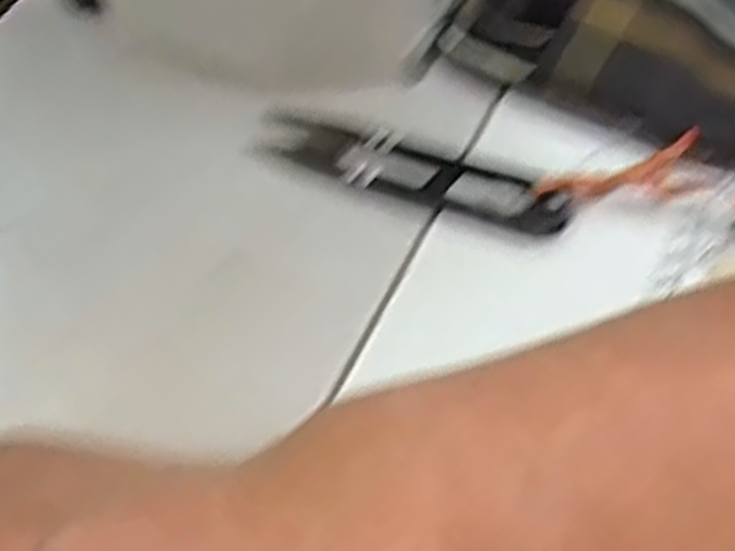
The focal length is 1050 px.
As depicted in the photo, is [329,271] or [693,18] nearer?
[329,271]

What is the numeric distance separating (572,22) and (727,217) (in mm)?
84

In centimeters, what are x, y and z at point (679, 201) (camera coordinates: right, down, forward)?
(9.3, -2.2, 30.8)

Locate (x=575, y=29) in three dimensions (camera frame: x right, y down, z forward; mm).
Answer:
(67, -80, 338)

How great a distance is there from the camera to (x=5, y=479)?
21.7 centimetres

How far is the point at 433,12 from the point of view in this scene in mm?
350

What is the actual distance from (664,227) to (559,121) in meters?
0.051

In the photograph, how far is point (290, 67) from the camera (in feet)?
1.123

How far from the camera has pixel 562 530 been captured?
0.203m

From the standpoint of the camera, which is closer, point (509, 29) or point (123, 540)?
point (123, 540)

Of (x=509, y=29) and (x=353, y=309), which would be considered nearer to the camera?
(x=353, y=309)

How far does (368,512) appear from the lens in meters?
0.205

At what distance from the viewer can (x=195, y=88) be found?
351 mm

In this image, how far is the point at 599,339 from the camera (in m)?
0.242

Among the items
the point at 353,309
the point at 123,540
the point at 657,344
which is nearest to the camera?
the point at 123,540

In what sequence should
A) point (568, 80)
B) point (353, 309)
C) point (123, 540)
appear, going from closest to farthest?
point (123, 540) → point (353, 309) → point (568, 80)

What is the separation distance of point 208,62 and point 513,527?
0.203 meters

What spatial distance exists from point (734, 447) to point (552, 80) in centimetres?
15.7

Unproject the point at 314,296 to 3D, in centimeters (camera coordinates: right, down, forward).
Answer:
(-1.6, 0.6, 30.6)

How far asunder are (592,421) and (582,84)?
0.149 m

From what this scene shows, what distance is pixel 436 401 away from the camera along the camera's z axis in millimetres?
223

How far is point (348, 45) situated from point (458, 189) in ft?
0.207

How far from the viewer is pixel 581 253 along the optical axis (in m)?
0.304
